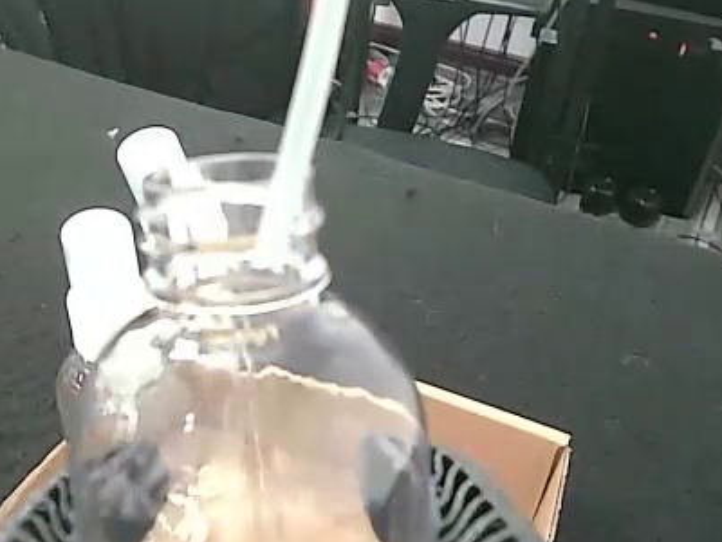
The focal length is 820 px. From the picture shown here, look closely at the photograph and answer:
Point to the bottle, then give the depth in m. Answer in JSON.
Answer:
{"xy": [264, 405], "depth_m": 0.096}

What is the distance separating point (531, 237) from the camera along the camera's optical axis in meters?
0.528

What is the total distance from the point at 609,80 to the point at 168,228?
1665 millimetres

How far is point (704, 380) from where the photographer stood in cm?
44.7

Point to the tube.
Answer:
(313,44)

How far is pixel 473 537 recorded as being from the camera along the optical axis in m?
0.099

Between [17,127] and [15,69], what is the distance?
83 millimetres

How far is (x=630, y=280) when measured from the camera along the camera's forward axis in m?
0.502

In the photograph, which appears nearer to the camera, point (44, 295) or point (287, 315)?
point (287, 315)

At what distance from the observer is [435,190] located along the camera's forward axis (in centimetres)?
55.7

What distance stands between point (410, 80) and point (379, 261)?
660mm

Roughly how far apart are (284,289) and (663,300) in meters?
0.435

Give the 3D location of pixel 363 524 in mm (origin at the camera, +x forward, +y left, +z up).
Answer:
(99, 0, -31)

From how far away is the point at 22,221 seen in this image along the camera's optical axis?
497 mm

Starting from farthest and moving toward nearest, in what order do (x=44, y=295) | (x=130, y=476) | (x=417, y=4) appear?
(x=417, y=4)
(x=44, y=295)
(x=130, y=476)

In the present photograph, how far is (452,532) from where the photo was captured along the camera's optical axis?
10.1cm

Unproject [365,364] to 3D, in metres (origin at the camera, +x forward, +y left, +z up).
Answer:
(0.103, -0.001, -0.012)

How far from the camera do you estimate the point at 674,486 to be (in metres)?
0.394
